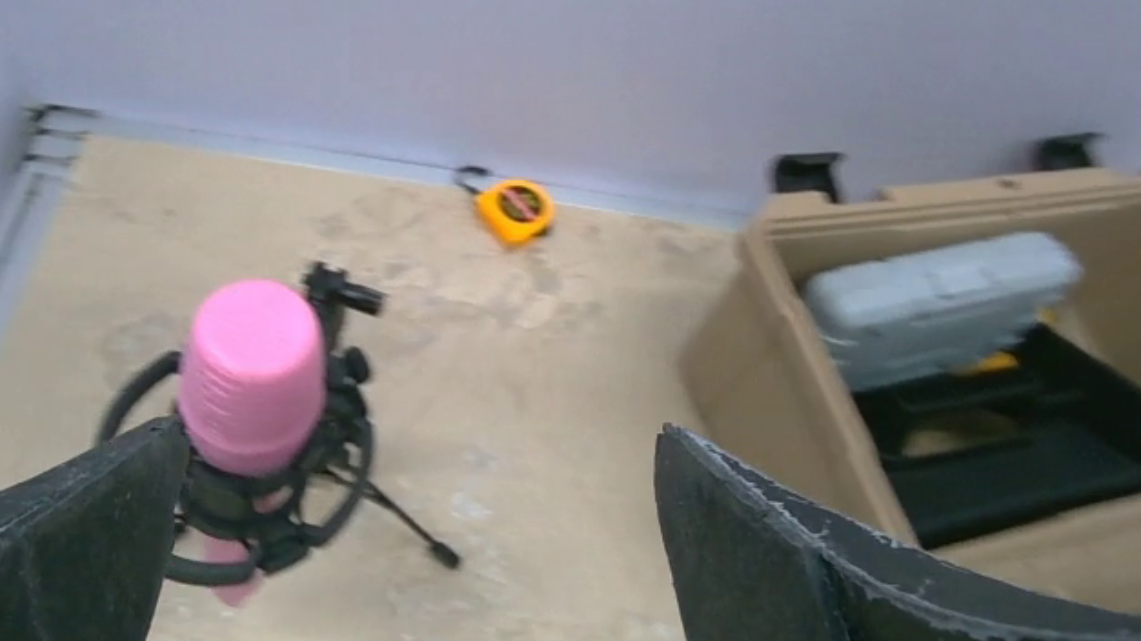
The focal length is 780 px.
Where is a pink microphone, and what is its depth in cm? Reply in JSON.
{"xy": [255, 357], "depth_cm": 22.2}
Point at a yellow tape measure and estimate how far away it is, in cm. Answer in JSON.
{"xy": [512, 203], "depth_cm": 67.2}
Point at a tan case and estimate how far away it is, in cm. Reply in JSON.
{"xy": [1123, 554], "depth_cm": 39.2}
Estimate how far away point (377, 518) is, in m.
0.536
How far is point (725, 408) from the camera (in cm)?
57.0
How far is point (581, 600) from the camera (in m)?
0.530
